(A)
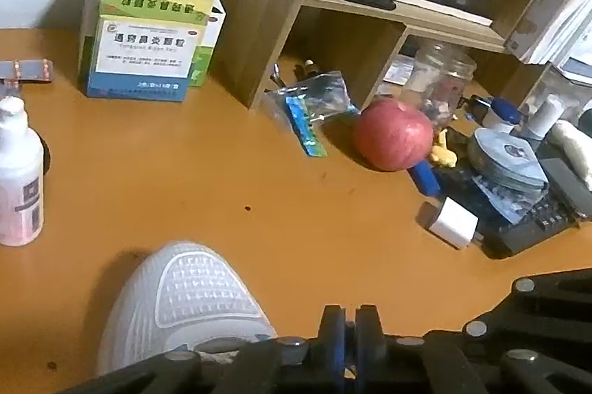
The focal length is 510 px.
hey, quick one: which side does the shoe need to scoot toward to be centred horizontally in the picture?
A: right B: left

A

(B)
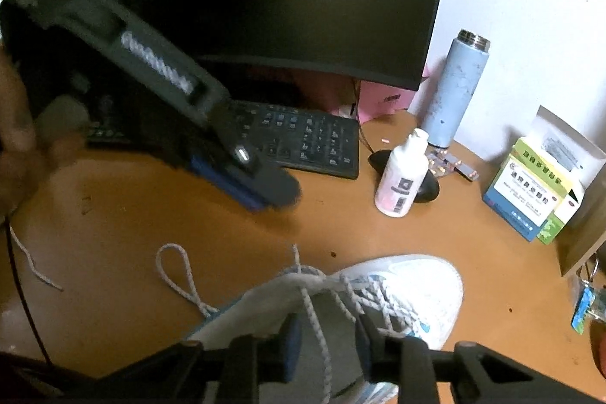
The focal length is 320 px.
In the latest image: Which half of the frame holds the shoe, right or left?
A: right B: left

A

